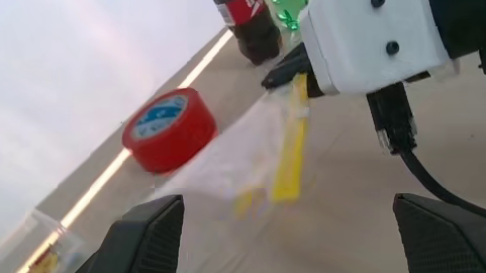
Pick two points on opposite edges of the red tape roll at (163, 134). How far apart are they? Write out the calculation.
Actual size ≈ 11.2 cm
Edge pixels: (135, 158), (203, 102)
Size in pixels = √((203 − 135)² + (158 − 102)²) = 88 px
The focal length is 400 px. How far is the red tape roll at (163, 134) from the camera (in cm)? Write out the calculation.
Depth = focal length × actual size ÷ size in pixels = 400 × 11.2 ÷ 88 = 50.9 cm
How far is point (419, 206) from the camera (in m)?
0.092
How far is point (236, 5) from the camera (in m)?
0.531
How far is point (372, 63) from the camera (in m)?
0.171
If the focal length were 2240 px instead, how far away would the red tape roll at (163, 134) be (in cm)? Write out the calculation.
Depth = focal length × actual size ÷ size in pixels = 2240 × 11.2 ÷ 88 = 285.1 cm
